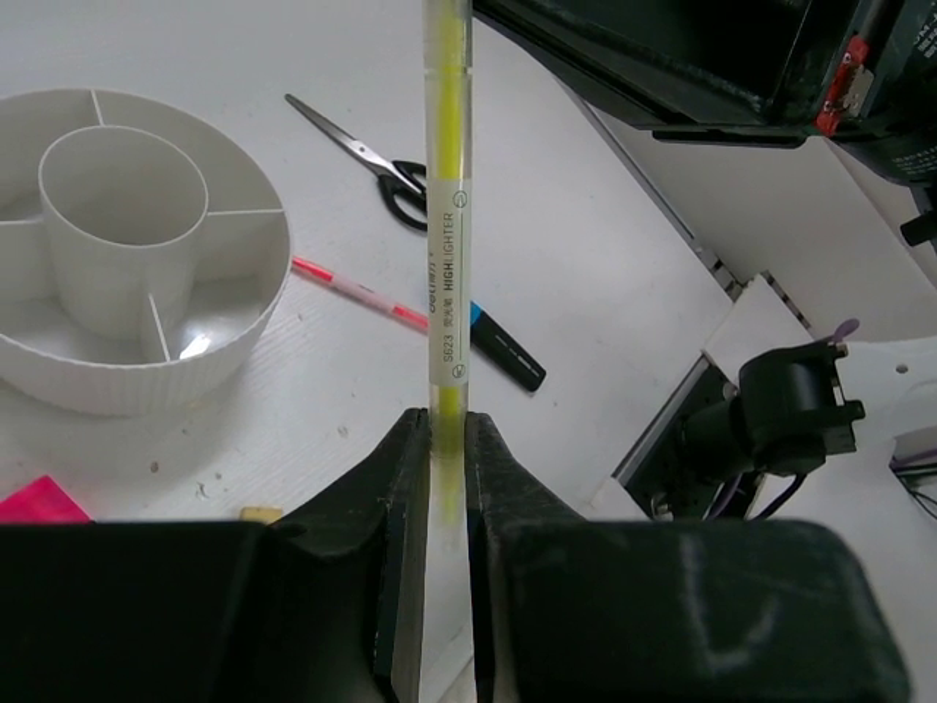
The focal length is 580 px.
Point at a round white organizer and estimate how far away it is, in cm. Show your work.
Pixel: (173, 296)
Opposite edges: (144, 98), (144, 412)
Size in pixels = 412 − 98 = 314 px
True size ≈ 15.5 cm
Distance = focal length × true size ÷ size in pixels = 580 × 15.5 ÷ 314 = 28.6 cm
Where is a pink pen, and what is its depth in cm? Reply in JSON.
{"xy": [356, 292], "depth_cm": 40.8}
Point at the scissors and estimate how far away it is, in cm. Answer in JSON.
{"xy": [401, 179], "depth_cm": 46.6}
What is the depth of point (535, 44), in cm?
12.3
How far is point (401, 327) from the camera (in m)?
0.42
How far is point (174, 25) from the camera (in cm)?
42.3
